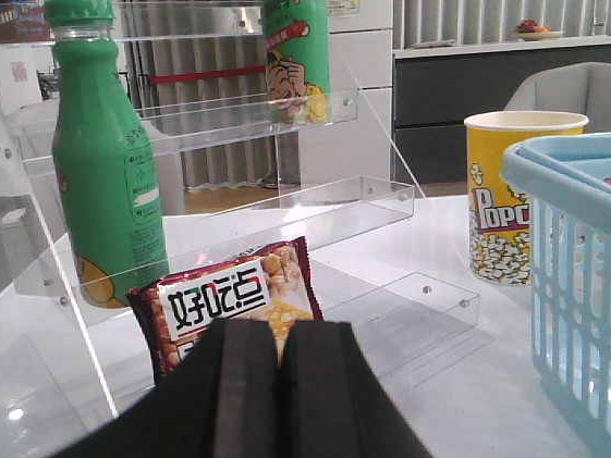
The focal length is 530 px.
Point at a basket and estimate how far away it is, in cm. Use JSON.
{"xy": [575, 176], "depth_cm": 31.1}
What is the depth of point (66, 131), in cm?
34.7
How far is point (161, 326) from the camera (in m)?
0.35
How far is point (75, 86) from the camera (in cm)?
34.2
